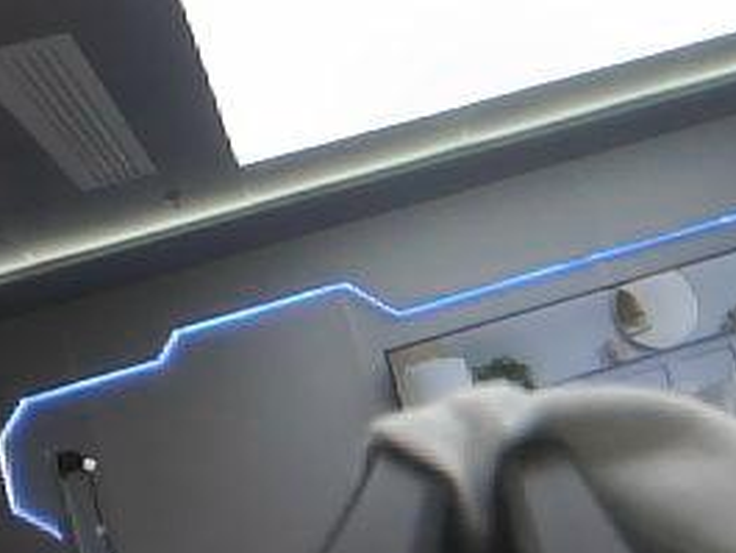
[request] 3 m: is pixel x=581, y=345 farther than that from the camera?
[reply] yes
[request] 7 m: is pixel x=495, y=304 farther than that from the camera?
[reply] no
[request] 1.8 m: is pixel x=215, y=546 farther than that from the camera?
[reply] yes
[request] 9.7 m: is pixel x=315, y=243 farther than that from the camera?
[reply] no
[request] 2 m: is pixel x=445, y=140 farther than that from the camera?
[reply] yes
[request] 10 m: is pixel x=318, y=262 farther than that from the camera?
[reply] no
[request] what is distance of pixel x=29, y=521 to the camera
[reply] 3.97 m
